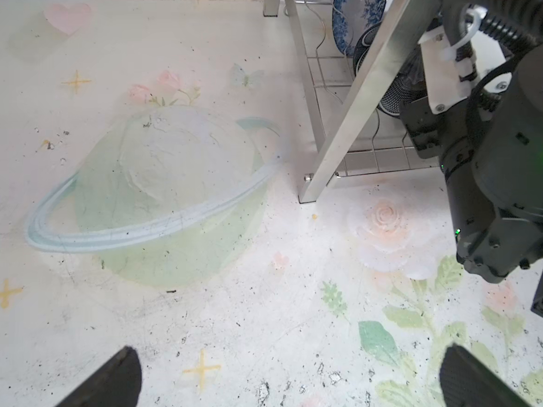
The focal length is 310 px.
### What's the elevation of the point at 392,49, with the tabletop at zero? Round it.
22 cm

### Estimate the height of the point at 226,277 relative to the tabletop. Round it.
0 cm

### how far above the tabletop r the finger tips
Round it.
23 cm

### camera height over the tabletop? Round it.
33 cm

